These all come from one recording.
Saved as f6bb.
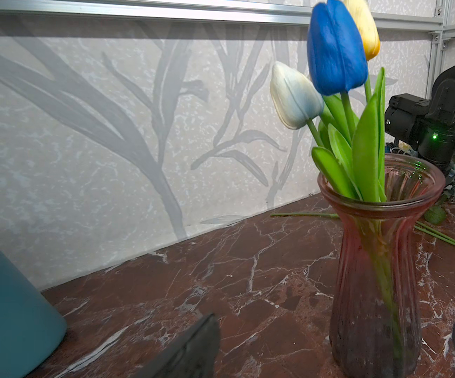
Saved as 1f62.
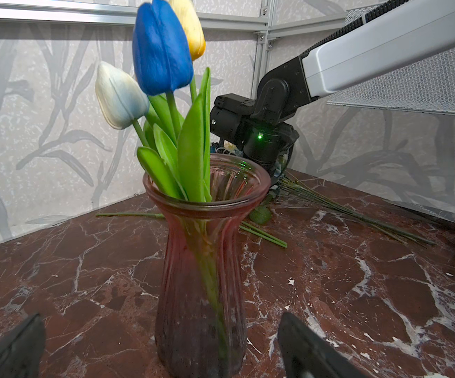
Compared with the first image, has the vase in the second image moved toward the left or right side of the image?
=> left
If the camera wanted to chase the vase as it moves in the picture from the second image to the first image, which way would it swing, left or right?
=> right
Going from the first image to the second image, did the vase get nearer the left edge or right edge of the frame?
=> left edge
